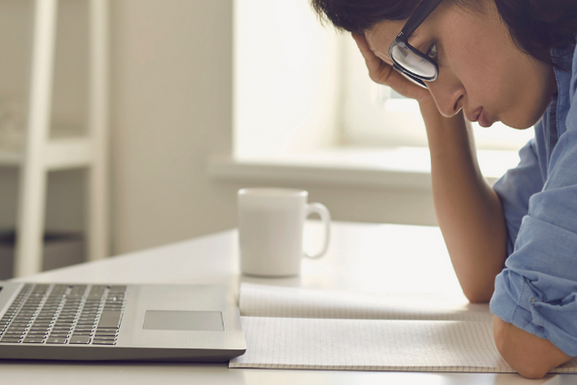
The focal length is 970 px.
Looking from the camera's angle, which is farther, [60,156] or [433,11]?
[60,156]

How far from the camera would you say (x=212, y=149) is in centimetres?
230

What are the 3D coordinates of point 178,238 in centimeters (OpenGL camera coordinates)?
(-27, -11, -237)

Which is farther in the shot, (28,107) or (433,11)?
(28,107)

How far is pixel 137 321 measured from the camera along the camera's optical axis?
880 millimetres

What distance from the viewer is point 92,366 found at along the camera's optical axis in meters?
0.78

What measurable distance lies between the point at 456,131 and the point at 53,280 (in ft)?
1.73

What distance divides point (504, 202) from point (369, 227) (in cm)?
40

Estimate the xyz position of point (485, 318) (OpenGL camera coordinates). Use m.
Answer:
(0.20, -0.13, -1.00)

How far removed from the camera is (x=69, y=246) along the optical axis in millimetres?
2366

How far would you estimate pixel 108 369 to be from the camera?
30.3 inches

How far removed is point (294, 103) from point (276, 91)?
65mm

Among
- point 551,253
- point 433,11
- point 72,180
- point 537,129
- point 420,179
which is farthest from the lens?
point 72,180

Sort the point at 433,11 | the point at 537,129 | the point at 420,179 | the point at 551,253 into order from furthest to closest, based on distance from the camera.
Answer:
the point at 420,179 → the point at 537,129 → the point at 433,11 → the point at 551,253

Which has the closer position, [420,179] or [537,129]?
[537,129]

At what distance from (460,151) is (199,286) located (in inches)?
15.2

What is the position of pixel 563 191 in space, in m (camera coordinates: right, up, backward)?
(0.21, 0.00, -0.76)

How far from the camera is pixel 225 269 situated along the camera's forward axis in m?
1.24

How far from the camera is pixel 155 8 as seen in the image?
2.32 meters

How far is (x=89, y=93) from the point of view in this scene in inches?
92.4

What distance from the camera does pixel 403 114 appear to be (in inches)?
96.1

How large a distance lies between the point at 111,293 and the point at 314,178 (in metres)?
1.19

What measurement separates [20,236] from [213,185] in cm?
47
